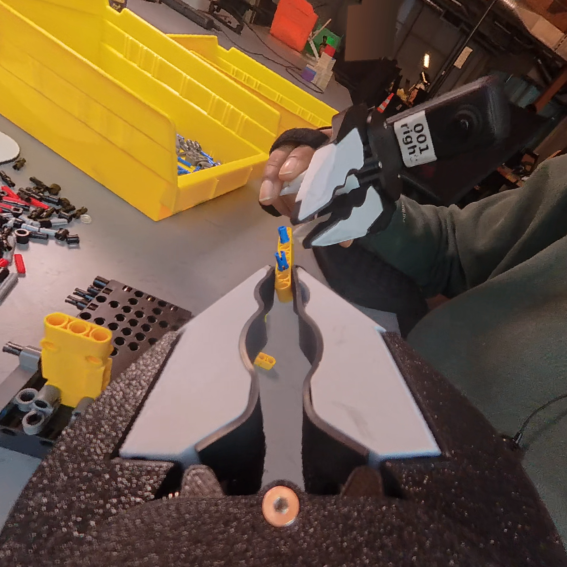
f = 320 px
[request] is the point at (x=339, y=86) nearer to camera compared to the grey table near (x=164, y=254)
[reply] no
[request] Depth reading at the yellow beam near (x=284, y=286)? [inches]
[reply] The depth is 5.4 inches.
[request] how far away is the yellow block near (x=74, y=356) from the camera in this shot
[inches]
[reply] Its depth is about 5.0 inches.
